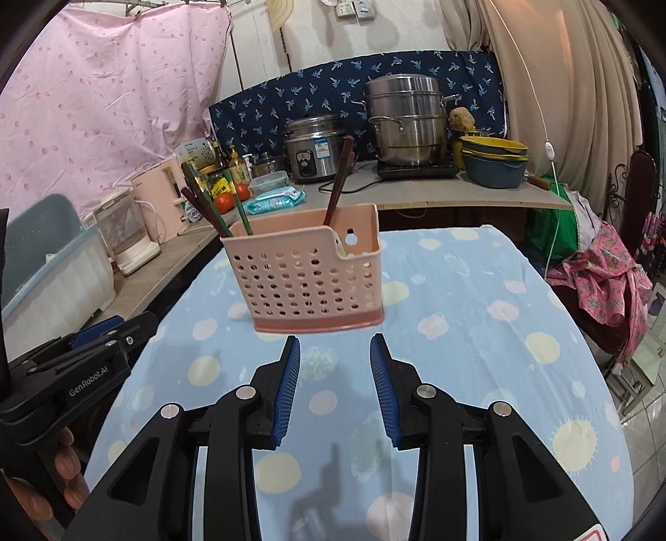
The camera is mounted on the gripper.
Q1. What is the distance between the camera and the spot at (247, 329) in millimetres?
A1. 364 millimeters.

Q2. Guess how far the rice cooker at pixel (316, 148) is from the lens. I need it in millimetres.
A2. 860 millimeters.

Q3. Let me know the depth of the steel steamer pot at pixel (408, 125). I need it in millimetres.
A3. 689 millimeters.

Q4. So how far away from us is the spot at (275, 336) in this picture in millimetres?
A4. 345 millimeters.

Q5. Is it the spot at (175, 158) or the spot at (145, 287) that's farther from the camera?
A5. The spot at (175, 158).

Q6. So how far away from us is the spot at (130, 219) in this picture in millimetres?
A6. 633 millimeters.

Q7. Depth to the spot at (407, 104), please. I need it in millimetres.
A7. 651 millimeters.

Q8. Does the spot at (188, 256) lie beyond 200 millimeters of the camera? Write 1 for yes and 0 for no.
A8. 1

